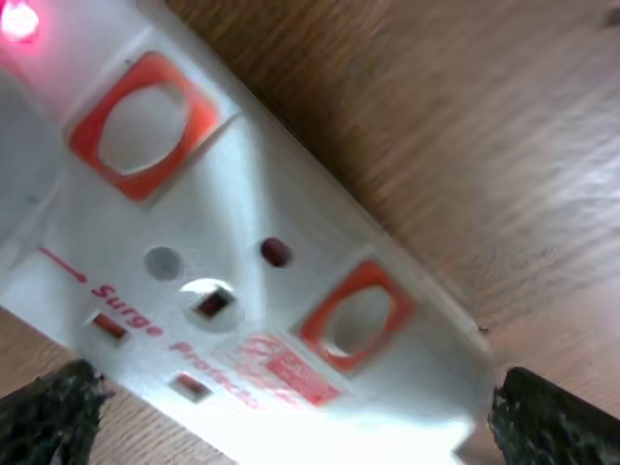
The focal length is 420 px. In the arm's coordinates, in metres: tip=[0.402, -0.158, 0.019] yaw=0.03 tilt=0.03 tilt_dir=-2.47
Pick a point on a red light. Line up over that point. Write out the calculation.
Red light: at (17, 20)
Spot straight below the gripper: (302, 385)
Gap right in the picture ≈ -0.043 m
Gap up in the picture ≈ 0.074 m
Picture right, in the arm's axes = (cos(yaw), sin(yaw)) = (cos(0.03), sin(0.03)) = (1.000, 0.030)
Picture up, in the arm's axes = (-sin(yaw), cos(yaw)) = (-0.030, 1.000)
Move = gap right × picture right + gap up × picture up = -0.043 × (1.000, 0.030) + 0.074 × (-0.030, 1.000) = (-0.045, 0.073) m
Target = tip + move = (0.402, -0.158) + (-0.045, 0.073) = (0.357, -0.085) m
Length of the move = √((-0.045)² + 0.073²) = 0.086 m
Already lined up (within 0.02 m)? 0.086 ≥ 0.02, so no
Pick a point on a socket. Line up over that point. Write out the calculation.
Socket: at (257, 260)
Spot straight below the gripper: (302, 385)
Gap right in the picture ≈ -0.008 m
Gap up in the picture ≈ 0.033 m
Picture right, in the arm's axes = (cos(yaw), sin(yaw)) = (cos(0.03), sin(0.03)) = (1.000, 0.030)
Picture up, in the arm's axes = (-sin(yaw), cos(yaw)) = (-0.030, 1.000)
Move = gap right × picture right + gap up × picture up = -0.008 × (1.000, 0.030) + 0.033 × (-0.030, 1.000) = (-0.009, 0.033) m
Target = tip + move = (0.402, -0.158) + (-0.009, 0.033) = (0.393, -0.125) m
Length of the move = √((-0.009)² + 0.033²) = 0.034 m
Already lined up (within 0.02 m)? 0.034 ≥ 0.02, so no
